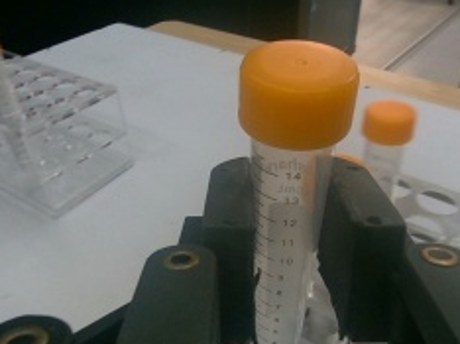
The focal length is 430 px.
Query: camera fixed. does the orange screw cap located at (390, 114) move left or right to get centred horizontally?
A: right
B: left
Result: B
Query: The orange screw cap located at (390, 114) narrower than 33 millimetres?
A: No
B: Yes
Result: B
